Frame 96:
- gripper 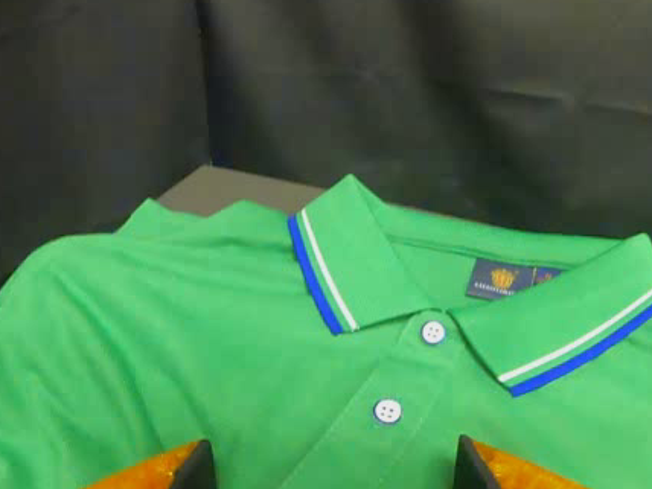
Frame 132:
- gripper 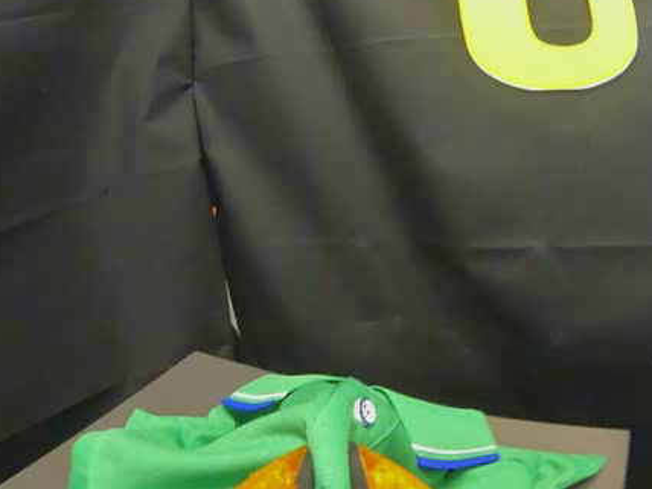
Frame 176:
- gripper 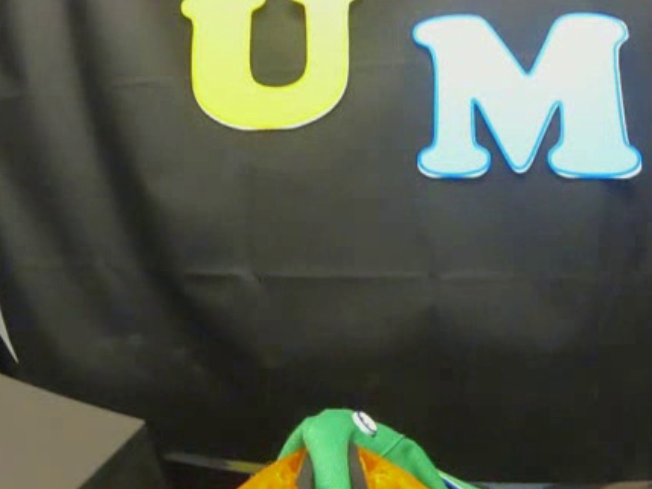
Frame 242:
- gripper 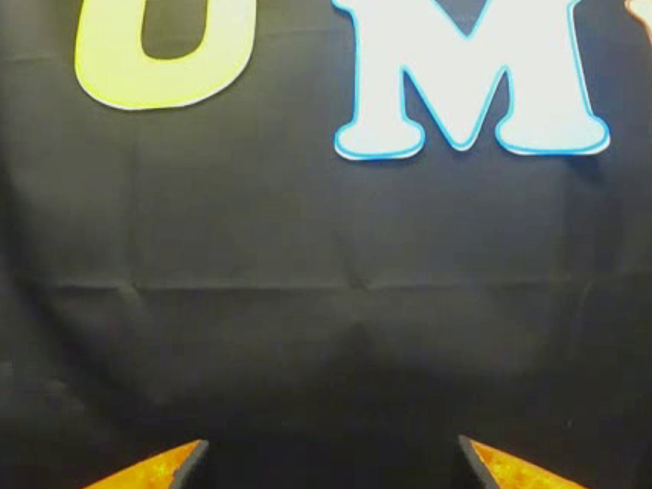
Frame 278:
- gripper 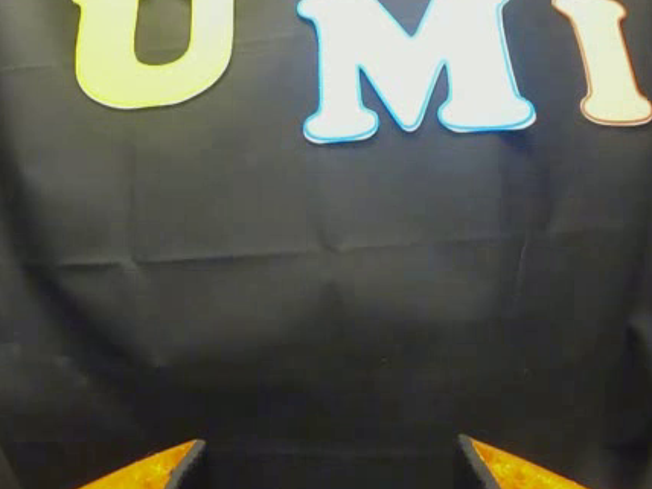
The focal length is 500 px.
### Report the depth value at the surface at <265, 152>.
Approximately 0.750 m

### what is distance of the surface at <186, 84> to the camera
Approximately 0.756 m

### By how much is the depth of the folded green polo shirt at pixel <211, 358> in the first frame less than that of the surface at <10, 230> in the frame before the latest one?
0.477 m

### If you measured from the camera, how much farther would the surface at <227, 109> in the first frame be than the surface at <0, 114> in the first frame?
Approximately 0.280 m

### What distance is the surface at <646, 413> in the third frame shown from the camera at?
Approximately 0.759 m

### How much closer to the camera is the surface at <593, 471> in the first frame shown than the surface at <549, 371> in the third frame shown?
0.632 m

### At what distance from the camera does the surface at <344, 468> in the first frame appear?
Approximately 0.145 m

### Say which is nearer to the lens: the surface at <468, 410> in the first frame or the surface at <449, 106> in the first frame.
The surface at <468, 410> in the first frame

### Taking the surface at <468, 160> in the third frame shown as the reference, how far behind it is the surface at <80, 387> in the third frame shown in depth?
Approximately 0.229 m

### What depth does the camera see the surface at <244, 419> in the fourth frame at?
Approximately 0.657 m

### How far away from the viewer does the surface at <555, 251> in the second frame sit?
Approximately 0.767 m

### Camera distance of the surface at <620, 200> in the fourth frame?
Approximately 0.586 m

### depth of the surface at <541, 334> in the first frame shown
Approximately 0.190 m

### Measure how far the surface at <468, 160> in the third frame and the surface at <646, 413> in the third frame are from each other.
Approximately 0.650 m

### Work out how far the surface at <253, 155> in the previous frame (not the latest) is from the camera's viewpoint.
Approximately 0.645 m

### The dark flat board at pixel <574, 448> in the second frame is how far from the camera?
Approximately 0.274 m

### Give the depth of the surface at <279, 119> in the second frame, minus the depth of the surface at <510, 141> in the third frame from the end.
0.152 m

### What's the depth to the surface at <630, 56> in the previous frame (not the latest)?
Approximately 0.577 m

